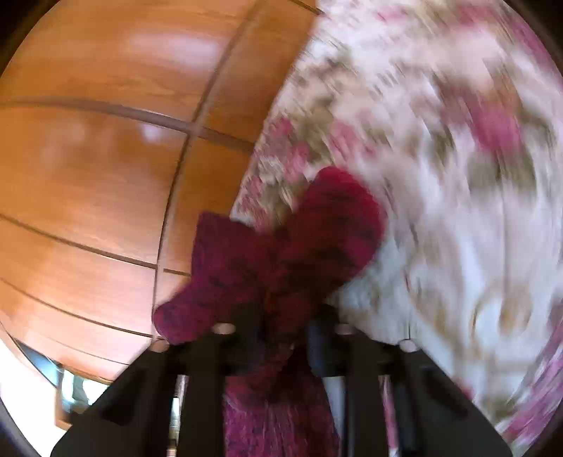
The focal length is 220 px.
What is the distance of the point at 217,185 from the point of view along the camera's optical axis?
49.3cm

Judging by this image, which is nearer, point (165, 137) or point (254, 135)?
point (165, 137)

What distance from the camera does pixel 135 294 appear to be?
58.7cm

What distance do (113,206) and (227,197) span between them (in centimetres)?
30.6

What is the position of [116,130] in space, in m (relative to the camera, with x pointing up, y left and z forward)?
(0.230, 0.365, 0.331)

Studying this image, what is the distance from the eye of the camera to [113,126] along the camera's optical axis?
321 mm

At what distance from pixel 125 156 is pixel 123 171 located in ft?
0.12

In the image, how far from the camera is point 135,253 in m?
0.51

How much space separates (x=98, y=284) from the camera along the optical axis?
0.51 meters

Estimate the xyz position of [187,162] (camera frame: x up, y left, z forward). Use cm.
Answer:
(16.4, 21.3, 43.7)

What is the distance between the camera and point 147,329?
27.12 inches

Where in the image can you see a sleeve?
(281, 253)

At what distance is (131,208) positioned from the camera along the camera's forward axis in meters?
0.44

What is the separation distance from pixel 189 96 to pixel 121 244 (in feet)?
1.40

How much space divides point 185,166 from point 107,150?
0.673 ft

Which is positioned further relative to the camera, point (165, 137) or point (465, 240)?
point (165, 137)

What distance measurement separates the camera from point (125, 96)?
297 mm
